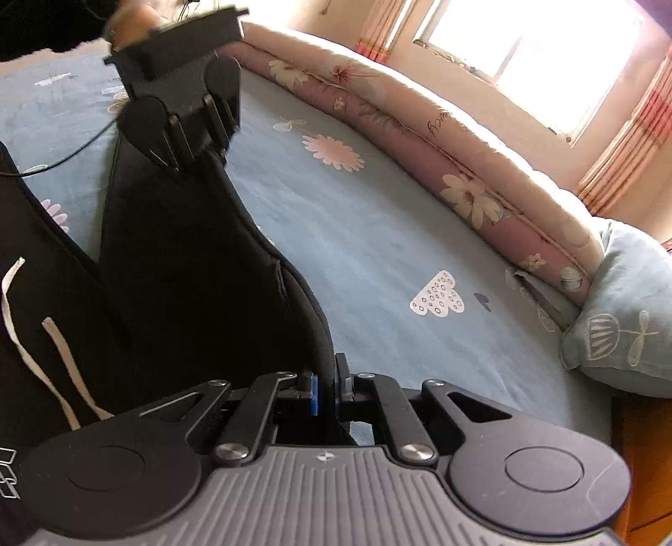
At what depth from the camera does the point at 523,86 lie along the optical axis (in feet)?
4.757

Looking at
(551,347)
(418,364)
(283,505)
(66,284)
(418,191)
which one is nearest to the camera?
(283,505)

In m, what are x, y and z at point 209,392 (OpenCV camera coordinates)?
(-0.035, 0.029, 0.083)

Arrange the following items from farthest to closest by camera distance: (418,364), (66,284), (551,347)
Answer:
(551,347), (418,364), (66,284)

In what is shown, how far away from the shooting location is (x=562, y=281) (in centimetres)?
56.0

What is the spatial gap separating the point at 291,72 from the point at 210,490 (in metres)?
1.076

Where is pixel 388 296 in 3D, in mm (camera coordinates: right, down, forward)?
(76, 6, 399)

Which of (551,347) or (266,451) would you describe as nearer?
(266,451)

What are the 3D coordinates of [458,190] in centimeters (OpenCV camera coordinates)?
(29.7, -23.1, 65.3)

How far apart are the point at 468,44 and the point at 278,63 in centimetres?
170.5

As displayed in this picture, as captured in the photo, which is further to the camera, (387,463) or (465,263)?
(465,263)

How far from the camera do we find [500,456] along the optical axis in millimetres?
51

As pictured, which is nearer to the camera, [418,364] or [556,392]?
[418,364]

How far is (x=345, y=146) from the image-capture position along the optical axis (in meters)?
0.667

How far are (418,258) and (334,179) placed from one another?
0.211 meters

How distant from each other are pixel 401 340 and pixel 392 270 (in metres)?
0.115

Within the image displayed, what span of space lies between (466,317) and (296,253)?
263mm

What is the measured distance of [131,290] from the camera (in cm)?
25.5

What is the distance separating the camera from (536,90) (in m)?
1.404

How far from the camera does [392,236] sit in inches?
19.52

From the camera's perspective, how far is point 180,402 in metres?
0.077

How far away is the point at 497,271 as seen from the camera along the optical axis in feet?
1.908

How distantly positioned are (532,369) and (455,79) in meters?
2.121
